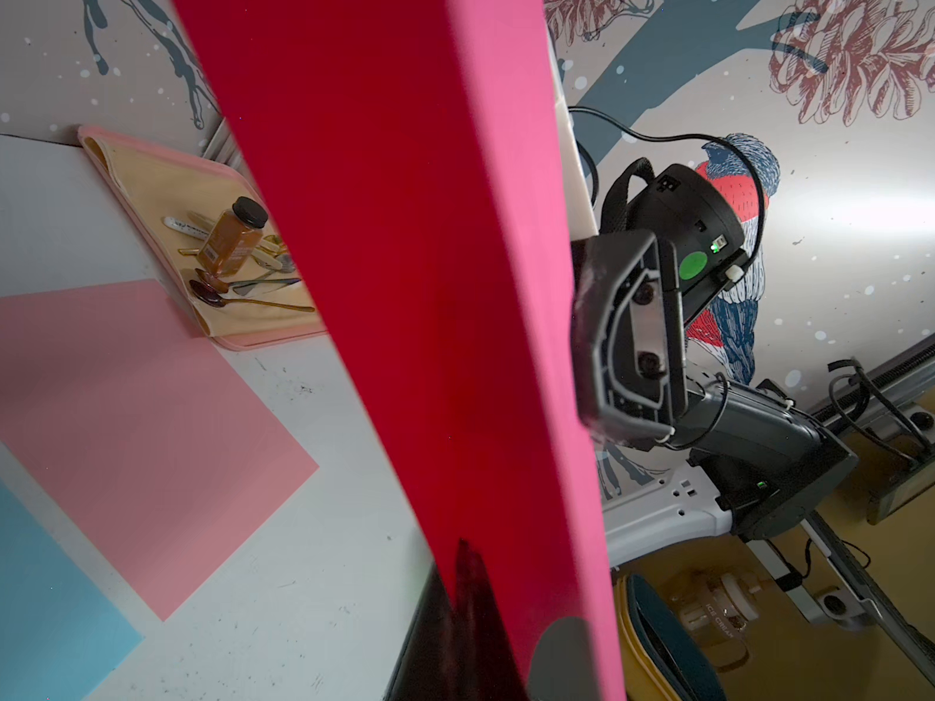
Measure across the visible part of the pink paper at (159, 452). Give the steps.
Actual size ≈ 29.5 cm
Edges: (19, 296), (241, 542)
Size in pixels = √((241 − 19)² + (542 − 296)²) = 331 px
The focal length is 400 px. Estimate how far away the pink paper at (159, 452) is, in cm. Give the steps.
Depth = focal length × actual size / size in pixels = 400 × 29.5 / 331 = 35.6 cm
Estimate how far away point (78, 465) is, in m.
0.32
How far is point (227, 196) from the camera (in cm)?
69.3
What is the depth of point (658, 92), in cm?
57.6
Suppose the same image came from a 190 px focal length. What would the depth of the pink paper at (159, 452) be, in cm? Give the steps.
Depth = focal length × actual size / size in pixels = 190 × 29.5 / 331 = 16.9 cm
